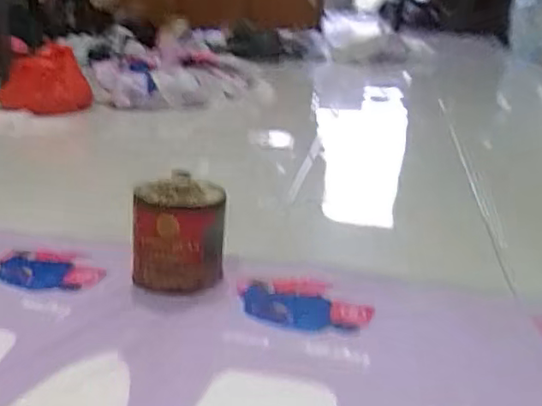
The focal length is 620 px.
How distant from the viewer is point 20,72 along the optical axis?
2526 millimetres

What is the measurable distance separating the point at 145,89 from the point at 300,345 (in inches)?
72.99

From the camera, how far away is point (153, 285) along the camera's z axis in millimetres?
985

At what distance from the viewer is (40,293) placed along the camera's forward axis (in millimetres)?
935

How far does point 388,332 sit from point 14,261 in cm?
62.4

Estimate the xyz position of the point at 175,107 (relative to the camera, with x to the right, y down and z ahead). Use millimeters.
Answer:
(-417, -398, 2584)

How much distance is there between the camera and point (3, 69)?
2573mm

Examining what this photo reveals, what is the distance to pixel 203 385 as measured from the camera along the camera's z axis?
2.541 feet

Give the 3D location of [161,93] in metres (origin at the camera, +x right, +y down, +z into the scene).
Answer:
(-0.459, -0.437, 2.474)

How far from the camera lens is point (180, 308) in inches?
36.33

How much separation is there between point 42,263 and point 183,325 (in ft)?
1.074

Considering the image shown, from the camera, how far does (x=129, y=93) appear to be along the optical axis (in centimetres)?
253.3

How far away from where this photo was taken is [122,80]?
8.226ft

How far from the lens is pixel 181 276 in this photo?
38.32 inches

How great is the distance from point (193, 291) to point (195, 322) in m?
0.115

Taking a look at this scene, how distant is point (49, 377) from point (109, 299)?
20.6 cm

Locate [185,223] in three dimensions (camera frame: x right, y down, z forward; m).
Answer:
(-0.137, 0.032, 0.936)
